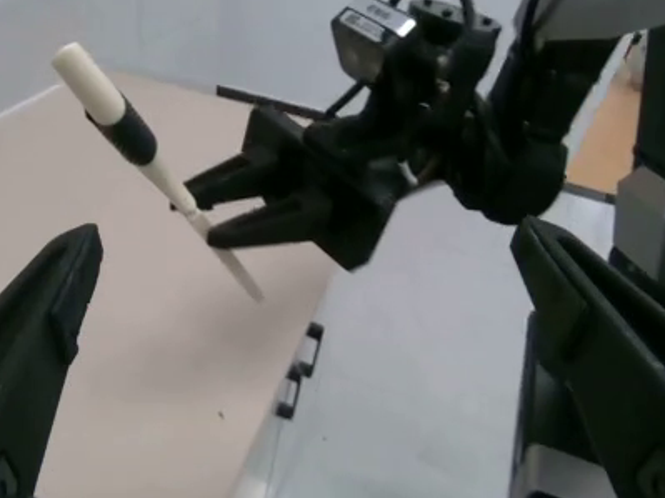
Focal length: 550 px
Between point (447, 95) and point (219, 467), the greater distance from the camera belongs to point (219, 467).
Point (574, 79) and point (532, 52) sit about 3.3 cm from each other.
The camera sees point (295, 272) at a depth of 67.5 cm.
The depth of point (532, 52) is 37.4 cm.
